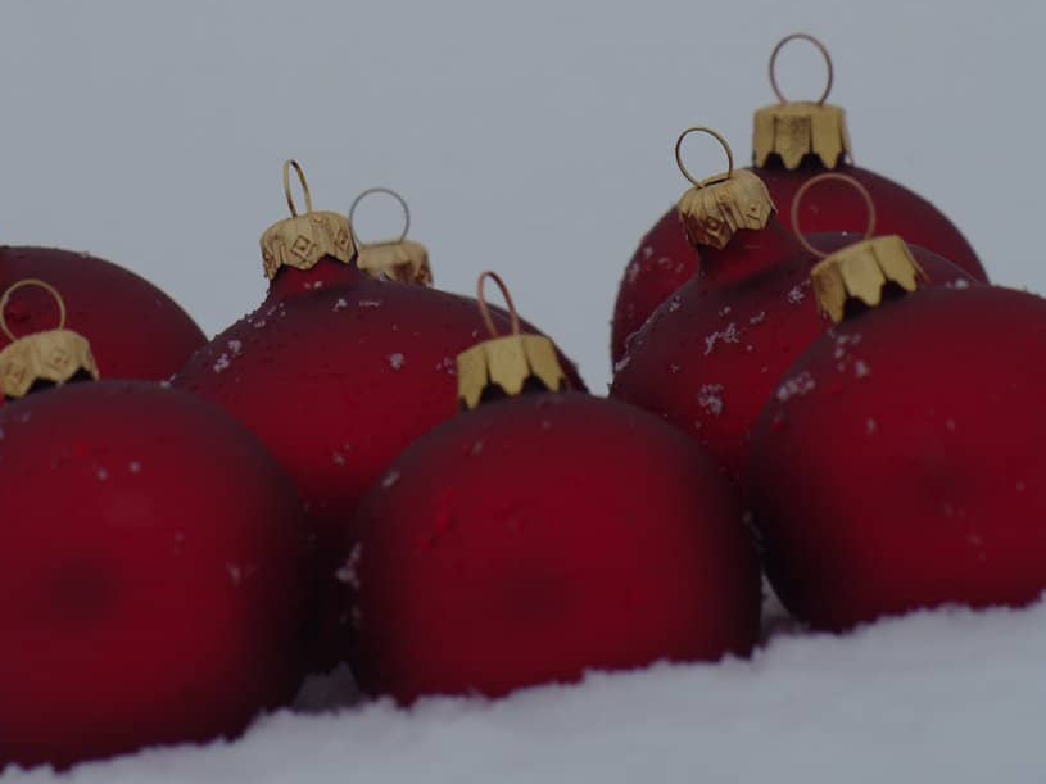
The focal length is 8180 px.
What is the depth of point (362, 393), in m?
1.172
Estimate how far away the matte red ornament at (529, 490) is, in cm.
111.8
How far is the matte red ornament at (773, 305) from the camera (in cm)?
118.0
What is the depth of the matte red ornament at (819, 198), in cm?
124.1
